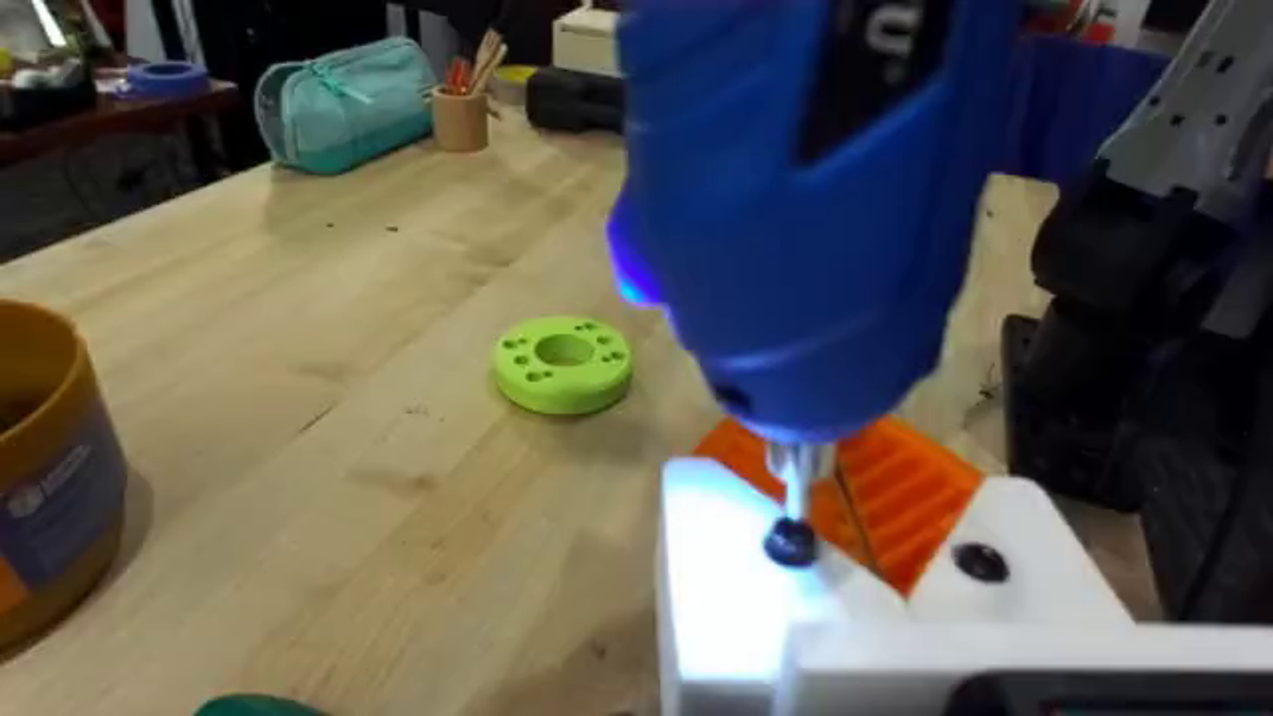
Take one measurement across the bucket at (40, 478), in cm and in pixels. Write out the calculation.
Real size ≈ 12.5 cm
Opposite edges: (64, 319), (64, 615)
Apparent size = 615 - 319 = 296 px
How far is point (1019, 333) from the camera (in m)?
0.53
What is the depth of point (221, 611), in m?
0.31
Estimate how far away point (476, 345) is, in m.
0.49
